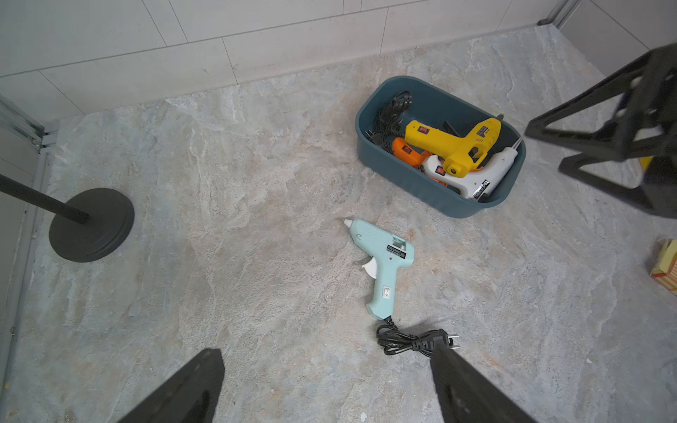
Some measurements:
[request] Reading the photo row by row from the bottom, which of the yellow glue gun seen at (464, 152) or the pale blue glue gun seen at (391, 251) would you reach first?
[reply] the pale blue glue gun
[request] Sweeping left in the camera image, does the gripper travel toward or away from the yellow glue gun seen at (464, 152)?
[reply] away from
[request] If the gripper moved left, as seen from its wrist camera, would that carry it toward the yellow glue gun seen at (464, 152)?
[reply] no
